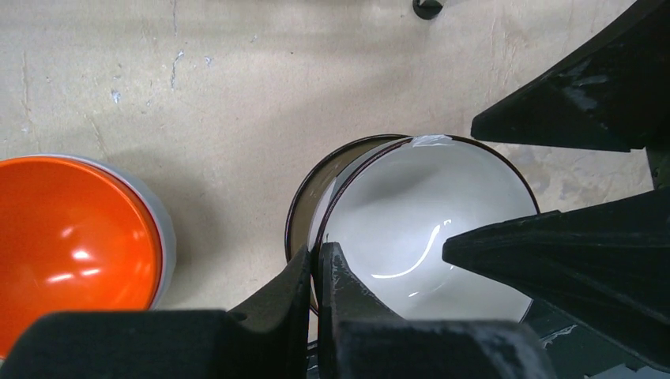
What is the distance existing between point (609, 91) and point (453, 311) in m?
0.123

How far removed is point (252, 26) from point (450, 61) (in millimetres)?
157

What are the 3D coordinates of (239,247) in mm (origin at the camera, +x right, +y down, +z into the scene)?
(-77, 42, 260)

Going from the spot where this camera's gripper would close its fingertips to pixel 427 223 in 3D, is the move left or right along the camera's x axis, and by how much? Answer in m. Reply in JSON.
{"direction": "right", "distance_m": 0.054}

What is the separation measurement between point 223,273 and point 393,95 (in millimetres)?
191

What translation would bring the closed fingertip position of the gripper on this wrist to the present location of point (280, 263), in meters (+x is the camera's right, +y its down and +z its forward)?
(-0.038, 0.030, 0.116)

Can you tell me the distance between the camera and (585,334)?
29.1cm

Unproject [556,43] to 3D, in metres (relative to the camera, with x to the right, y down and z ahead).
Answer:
(0.183, -0.127, 0.284)

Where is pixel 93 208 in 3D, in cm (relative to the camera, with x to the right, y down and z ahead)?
(-14.7, 0.9, 20.0)

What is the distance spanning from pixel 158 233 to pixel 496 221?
183mm

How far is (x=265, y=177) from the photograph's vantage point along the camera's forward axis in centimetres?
25.9

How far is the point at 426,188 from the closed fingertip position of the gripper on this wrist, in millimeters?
64

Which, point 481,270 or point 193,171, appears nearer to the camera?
point 481,270

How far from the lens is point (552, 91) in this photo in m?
0.150

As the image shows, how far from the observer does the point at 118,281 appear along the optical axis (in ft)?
0.671

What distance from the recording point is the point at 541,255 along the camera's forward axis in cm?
11.2

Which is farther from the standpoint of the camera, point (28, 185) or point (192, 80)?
point (192, 80)

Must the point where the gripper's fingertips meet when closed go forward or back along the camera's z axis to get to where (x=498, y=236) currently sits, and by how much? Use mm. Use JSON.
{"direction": "back", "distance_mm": 30}

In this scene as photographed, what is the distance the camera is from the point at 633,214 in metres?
0.088

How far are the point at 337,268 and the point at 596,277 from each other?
8.2cm

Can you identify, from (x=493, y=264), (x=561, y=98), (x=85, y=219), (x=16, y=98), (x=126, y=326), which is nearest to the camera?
(x=126, y=326)

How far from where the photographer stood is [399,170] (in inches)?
6.52

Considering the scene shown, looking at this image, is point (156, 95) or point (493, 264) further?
point (156, 95)

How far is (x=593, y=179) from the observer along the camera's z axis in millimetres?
296

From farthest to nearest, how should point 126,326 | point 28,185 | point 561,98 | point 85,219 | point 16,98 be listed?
1. point 16,98
2. point 85,219
3. point 28,185
4. point 561,98
5. point 126,326

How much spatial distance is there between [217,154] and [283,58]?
8.7 centimetres

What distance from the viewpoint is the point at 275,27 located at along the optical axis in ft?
0.833
